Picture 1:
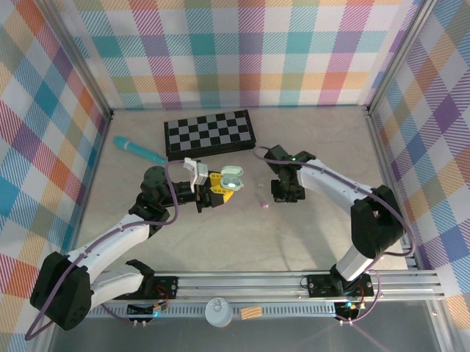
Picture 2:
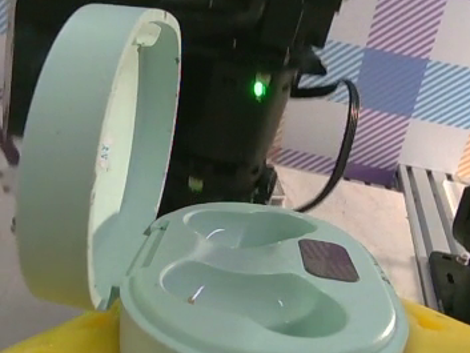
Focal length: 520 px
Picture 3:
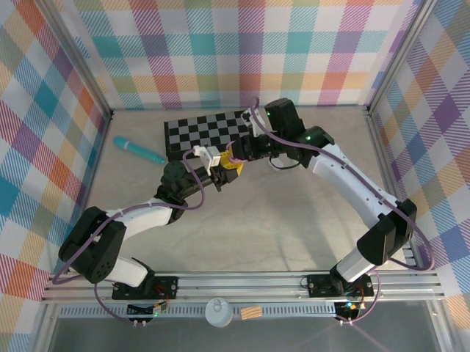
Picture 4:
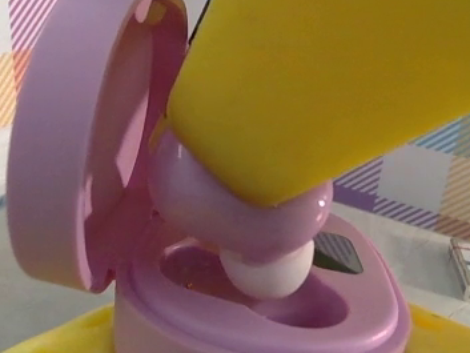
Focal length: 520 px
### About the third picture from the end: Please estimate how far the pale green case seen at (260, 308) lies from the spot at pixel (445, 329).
Roughly 2.7 centimeters.

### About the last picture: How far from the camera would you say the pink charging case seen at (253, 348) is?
Estimated at 5.8 centimeters.

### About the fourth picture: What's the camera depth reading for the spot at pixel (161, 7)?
That's 8.1 centimeters.

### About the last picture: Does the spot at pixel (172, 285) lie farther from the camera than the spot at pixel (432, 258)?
No

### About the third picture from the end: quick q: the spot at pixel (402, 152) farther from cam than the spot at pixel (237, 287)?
Yes

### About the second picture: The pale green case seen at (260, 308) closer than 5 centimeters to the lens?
No

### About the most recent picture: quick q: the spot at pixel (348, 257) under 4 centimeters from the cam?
No

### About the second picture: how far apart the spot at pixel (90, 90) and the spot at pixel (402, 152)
Somewhere around 74.7 centimeters.

